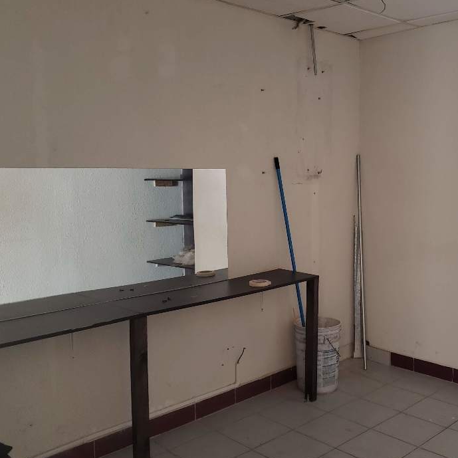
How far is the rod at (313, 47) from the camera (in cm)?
358.7
